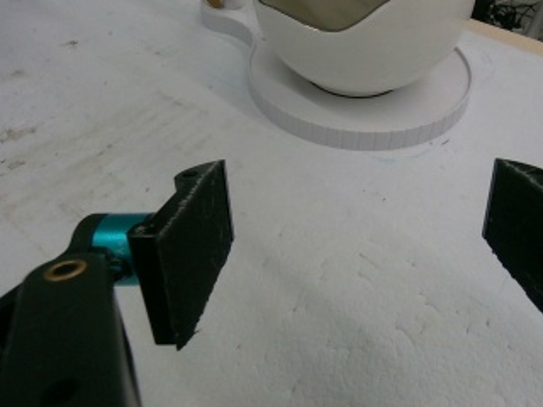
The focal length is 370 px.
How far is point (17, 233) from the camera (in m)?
0.19
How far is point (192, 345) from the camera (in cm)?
15.5
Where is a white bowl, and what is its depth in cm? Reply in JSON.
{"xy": [362, 55], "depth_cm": 20.0}
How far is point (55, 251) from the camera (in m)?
0.18
